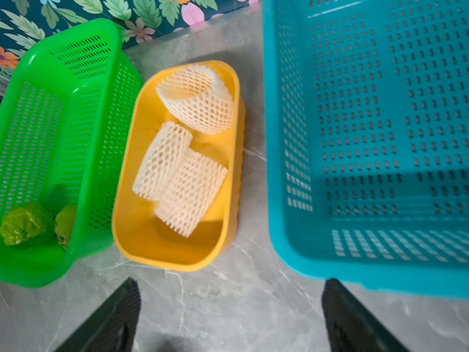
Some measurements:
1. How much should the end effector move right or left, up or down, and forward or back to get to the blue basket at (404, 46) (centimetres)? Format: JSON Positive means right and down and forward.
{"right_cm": 21.5, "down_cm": -7.8, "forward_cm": 24.5}
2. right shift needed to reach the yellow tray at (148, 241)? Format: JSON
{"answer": false}
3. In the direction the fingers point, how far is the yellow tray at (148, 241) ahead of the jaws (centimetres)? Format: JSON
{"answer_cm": 17.4}
